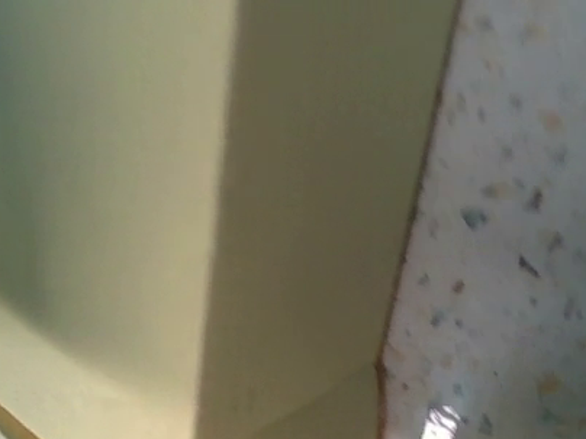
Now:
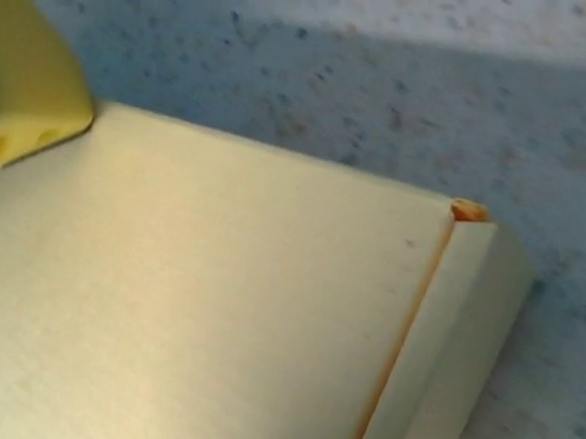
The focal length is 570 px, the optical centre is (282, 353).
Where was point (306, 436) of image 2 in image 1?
out of view
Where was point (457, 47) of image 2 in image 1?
out of view
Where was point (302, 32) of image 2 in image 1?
out of view
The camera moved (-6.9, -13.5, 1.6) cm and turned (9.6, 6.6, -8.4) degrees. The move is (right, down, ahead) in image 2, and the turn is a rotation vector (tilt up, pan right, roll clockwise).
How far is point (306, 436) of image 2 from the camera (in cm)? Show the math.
Same point in image 1: out of view, so can't triangulate
Depth by eye ≈ 9.0 cm
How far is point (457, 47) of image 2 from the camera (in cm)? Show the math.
Same point in image 1: out of view, so can't triangulate
Depth by eye ≈ 12.2 cm
